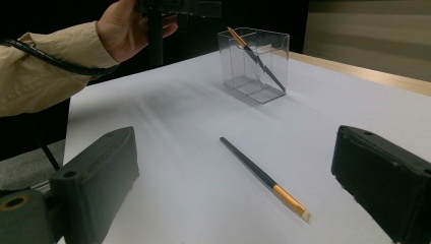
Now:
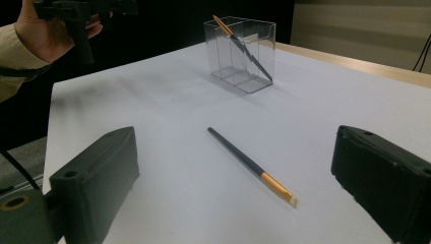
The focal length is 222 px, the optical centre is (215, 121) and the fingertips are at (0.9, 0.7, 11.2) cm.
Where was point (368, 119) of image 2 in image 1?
[376, 127]
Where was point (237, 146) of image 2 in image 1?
[249, 157]
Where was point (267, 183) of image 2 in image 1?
[279, 196]
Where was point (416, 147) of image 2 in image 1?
out of view
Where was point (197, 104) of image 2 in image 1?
[210, 113]
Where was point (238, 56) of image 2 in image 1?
[251, 66]
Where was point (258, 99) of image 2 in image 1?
[270, 109]
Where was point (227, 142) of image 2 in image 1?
[239, 153]
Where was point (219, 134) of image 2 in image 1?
[231, 144]
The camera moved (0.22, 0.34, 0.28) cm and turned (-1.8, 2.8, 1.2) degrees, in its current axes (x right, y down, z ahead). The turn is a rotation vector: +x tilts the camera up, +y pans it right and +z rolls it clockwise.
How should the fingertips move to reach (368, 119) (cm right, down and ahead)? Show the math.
Same point in image 1: (376, 127)
Lens distortion: small
With the camera's turn undone = (376, 127) rotated by (1.8, -2.8, -1.2) degrees = (360, 117)
Parallax in x = 360 − 368 = -8 px, too small to triangulate
Depth by eye ≈ 27.6 cm
Right of the camera ≈ 19.3 cm
Down from the camera ≈ -0.2 cm
Offset = (right, down, depth) − fingertips = (19.3, -0.2, 27.6) − (0.9, 0.7, 11.2) = (18.4, -0.9, 16.4) cm
Is that point where the fingertips would close? no
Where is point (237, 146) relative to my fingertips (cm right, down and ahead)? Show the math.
Same point in image 1: (249, 157)
Lens distortion: small
With the camera's turn undone = (249, 157) rotated by (1.8, -2.8, -1.2) degrees = (239, 149)
Parallax in y = 149 − 146 = 3 px, too small to triangulate
Depth by eye ≈ 26.6 cm
Right of the camera = (x − centre x) × depth ÷ focal length = (237 − 215) × 26.6 ÷ 222 = 2.6 cm
Down from the camera = (y − centre y) × depth ÷ focal length = (146 − 121) × 26.6 ÷ 222 = 3.0 cm
Offset = (right, down, depth) − fingertips = (2.6, 3.0, 26.6) − (0.9, 0.7, 11.2) = (1.7, 2.3, 15.4) cm
Is that point where the fingertips would close? no
